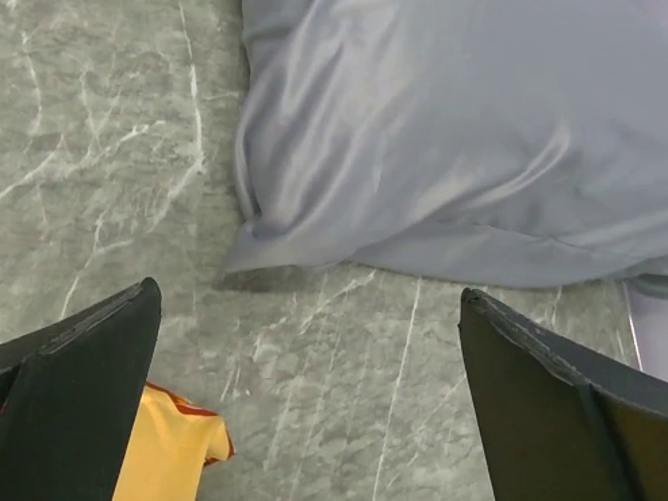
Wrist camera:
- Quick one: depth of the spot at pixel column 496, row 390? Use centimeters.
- 11.9 cm
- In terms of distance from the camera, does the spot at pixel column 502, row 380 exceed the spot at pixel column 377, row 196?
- No
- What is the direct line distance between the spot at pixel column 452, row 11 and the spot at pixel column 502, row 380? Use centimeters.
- 35.3 cm
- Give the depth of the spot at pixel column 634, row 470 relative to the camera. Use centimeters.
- 6.6 cm
